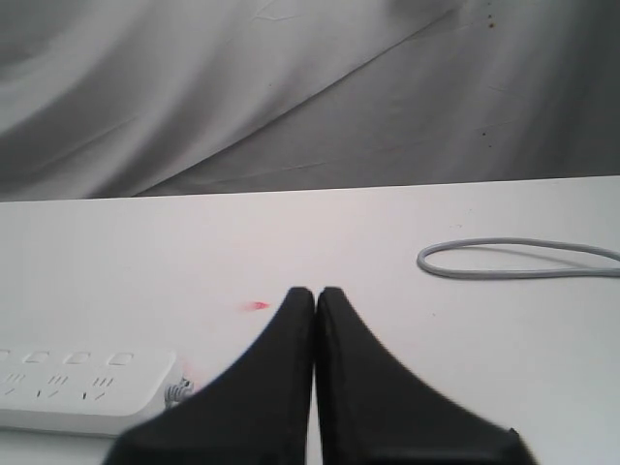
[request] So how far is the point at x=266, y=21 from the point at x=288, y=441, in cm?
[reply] Roughly 106 cm.
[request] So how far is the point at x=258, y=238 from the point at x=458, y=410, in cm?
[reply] Roughly 54 cm.
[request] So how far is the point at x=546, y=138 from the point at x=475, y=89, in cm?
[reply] Roughly 19 cm.
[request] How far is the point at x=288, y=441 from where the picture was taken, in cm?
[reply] Roughly 5 cm.
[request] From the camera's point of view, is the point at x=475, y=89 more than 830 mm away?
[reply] Yes.
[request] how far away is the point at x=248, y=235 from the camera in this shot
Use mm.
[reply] Roughly 610 mm.
